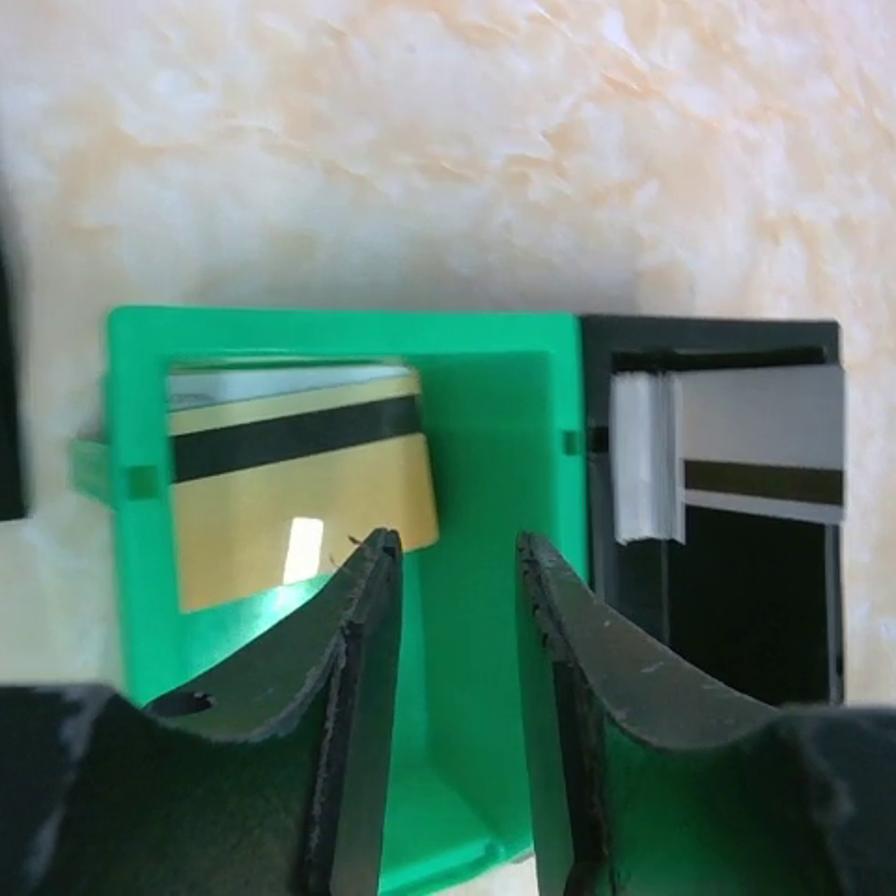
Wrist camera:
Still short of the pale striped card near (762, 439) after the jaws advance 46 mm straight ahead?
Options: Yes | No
Yes
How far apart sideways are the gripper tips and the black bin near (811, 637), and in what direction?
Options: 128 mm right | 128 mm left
128 mm right
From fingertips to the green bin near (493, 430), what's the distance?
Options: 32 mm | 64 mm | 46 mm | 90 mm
90 mm
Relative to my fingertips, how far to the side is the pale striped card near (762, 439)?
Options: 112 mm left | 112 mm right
112 mm right
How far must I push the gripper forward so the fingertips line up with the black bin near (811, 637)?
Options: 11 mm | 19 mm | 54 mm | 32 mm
54 mm
